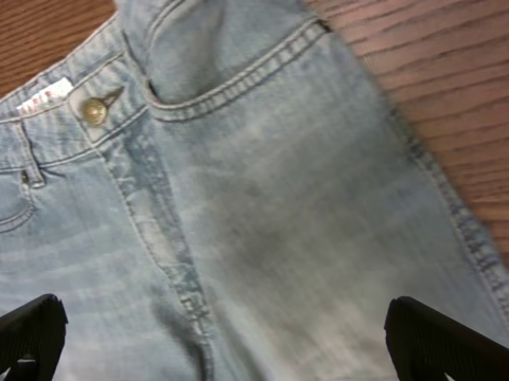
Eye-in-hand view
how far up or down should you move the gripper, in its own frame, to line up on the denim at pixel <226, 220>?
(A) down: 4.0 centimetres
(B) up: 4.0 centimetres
A
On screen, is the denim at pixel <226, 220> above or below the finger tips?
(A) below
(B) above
B
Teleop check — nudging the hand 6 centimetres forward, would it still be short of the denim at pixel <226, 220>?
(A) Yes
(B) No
A
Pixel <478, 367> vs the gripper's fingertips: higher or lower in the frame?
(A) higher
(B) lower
B
